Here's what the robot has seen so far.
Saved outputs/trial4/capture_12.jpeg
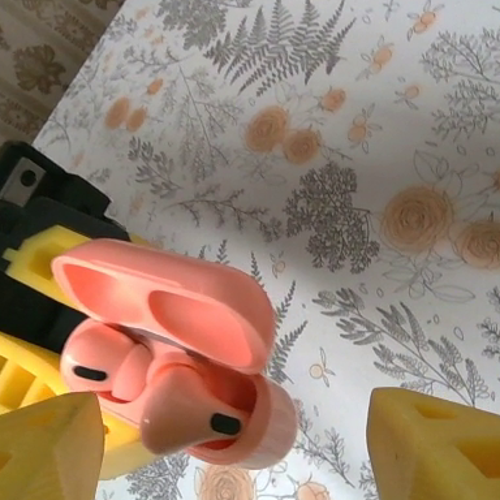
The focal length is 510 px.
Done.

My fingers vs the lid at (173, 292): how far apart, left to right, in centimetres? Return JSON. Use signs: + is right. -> {"right_cm": -1.2}
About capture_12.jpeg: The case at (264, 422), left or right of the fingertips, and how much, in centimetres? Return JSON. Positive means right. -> {"right_cm": 0.6}
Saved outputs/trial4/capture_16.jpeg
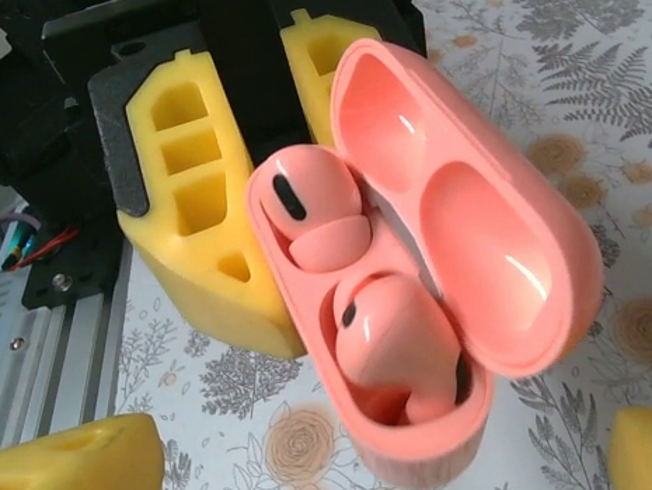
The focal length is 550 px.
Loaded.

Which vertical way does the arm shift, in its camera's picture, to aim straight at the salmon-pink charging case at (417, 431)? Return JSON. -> {"answer": "up"}
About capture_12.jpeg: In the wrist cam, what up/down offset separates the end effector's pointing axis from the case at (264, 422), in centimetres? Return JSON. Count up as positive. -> {"up_cm": -0.8}
